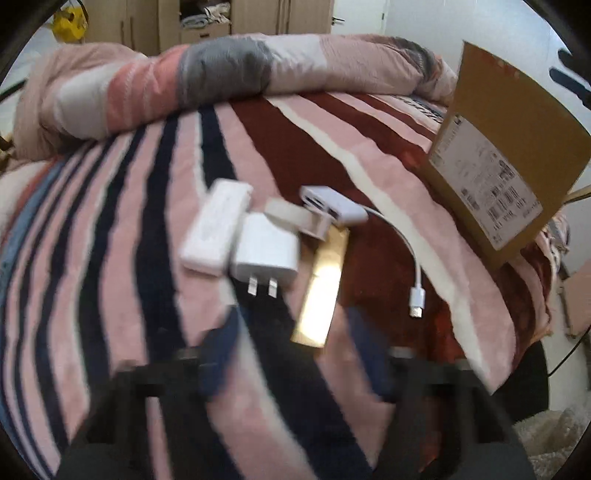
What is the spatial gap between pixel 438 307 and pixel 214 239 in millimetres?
171

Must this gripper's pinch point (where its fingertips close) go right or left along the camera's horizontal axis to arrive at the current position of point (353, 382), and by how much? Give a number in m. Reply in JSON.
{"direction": "right", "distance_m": 0.035}

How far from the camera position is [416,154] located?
260 millimetres

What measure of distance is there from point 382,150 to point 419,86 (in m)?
0.649

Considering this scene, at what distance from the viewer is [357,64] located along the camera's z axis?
1.381 feet

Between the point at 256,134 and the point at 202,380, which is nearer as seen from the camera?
the point at 202,380

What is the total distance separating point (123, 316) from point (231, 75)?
1.441 ft

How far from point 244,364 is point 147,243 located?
0.126 meters

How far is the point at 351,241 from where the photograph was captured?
0.570 ft

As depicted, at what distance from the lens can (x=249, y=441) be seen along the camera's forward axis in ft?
0.298

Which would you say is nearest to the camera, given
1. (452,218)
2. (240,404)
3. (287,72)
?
(240,404)

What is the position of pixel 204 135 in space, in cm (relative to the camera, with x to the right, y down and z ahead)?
(-13.3, -16.8, 28.2)

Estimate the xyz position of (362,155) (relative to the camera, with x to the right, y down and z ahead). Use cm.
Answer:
(8.1, -11.3, 24.5)

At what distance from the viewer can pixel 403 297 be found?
0.146 m

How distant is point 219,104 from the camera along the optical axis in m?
0.386

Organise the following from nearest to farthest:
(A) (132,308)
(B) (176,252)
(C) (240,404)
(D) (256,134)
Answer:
(C) (240,404) → (A) (132,308) → (B) (176,252) → (D) (256,134)

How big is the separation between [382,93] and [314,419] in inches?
28.84

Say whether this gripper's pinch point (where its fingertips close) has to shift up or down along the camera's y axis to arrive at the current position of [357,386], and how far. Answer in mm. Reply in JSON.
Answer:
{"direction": "down", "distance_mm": 46}

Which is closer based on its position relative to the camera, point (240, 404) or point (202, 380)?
point (202, 380)

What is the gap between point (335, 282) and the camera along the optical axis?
140 mm

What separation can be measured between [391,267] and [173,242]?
0.172 metres

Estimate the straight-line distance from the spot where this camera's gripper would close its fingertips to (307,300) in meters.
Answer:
0.009

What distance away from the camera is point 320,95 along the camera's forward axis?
1.404 feet

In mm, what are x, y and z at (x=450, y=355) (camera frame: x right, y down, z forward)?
(112, 76, 121)

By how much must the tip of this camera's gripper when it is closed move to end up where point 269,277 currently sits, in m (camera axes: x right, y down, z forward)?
(-0.016, -0.017, 0.014)

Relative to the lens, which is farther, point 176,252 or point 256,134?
point 256,134

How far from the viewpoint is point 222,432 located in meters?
0.092
